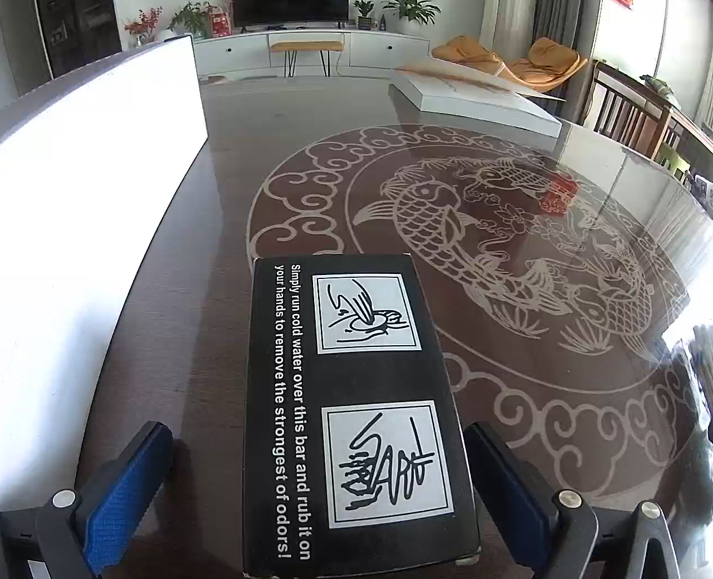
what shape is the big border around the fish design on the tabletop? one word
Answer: round
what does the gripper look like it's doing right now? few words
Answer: picking up or placing a small black box
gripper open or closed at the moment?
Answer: open, fingers spread apart
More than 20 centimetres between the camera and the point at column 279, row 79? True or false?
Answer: True.
